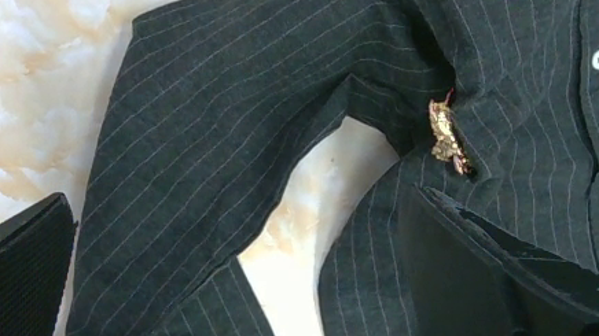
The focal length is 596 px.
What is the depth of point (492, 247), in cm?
10.2
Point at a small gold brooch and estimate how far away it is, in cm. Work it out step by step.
Pixel: (446, 137)
Endpoints: (438, 101), (455, 170)
Size in the image = √((455 − 438)² + (170 − 101)²) = 71 px
Actual size ≈ 3.5 cm
Distance from the camera = focal length × actual size ÷ size in the image = 596 × 3.5 ÷ 71 = 29.4 cm
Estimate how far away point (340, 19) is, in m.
0.310
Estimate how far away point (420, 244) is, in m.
0.132
